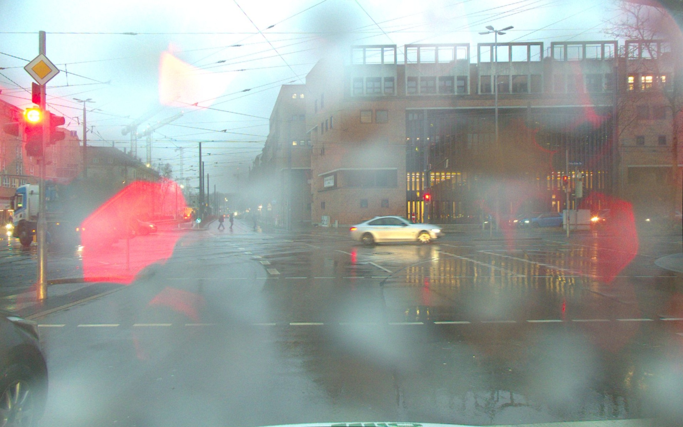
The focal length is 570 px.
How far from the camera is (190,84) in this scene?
11081mm

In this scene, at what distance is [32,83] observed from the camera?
10.1m

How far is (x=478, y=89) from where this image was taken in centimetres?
6650

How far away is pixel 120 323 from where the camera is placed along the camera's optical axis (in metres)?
7.81

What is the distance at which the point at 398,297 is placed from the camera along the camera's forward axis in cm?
1071

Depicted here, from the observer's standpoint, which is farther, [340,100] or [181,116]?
[340,100]

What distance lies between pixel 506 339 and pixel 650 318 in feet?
113

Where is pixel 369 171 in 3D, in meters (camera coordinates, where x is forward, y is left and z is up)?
(69.11, -2.74, 4.44)

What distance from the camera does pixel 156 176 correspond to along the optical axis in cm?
1111

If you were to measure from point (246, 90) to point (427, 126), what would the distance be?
129 ft

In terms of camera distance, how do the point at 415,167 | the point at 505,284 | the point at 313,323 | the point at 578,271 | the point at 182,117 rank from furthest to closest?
the point at 415,167, the point at 505,284, the point at 578,271, the point at 182,117, the point at 313,323

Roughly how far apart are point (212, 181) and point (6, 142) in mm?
47543

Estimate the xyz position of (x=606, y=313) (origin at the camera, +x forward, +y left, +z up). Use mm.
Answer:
(8936, -4036, -1537)

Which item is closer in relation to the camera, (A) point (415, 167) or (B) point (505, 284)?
(B) point (505, 284)

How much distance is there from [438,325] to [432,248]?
19940 millimetres

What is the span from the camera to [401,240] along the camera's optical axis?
2794 cm

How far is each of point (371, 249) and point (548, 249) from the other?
1843 cm

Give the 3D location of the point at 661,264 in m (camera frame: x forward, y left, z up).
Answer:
(18.07, -9.90, -1.65)

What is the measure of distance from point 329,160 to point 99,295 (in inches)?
2453

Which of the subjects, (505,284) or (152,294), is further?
(505,284)

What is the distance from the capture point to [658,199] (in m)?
65.2

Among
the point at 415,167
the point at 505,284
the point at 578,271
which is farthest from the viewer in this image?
the point at 415,167

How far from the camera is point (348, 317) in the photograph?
27.7ft
